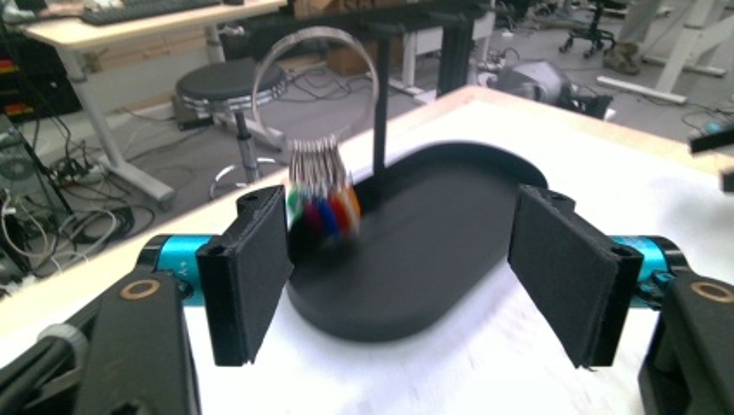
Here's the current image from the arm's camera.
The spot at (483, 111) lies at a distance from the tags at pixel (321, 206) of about 15.5 inches.
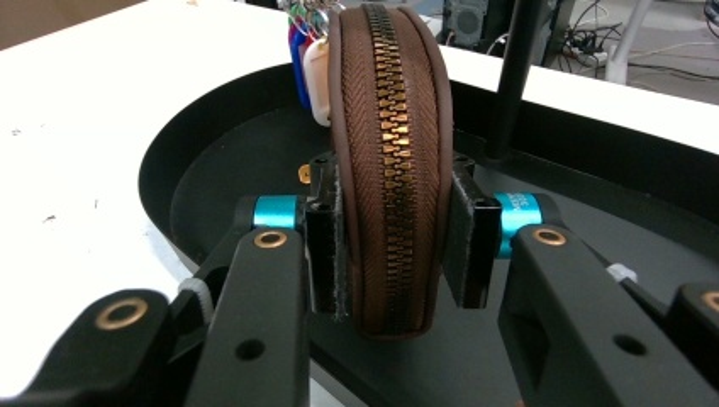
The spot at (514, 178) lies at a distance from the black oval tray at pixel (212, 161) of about 6.5 inches.
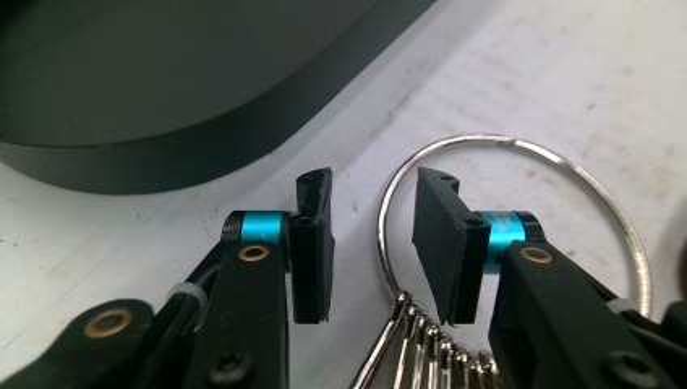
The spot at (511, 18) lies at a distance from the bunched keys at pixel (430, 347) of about 6.1 inches.
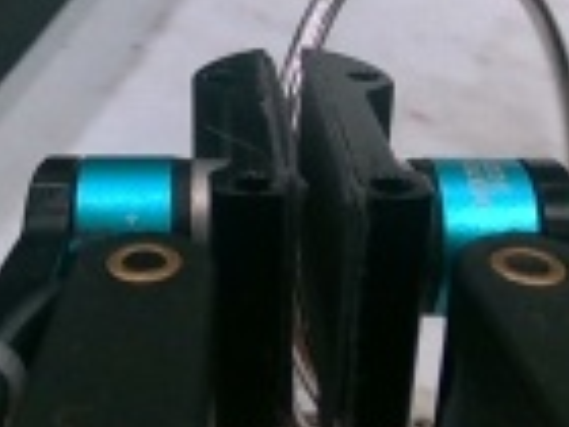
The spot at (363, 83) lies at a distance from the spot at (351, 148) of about 0.9 inches.
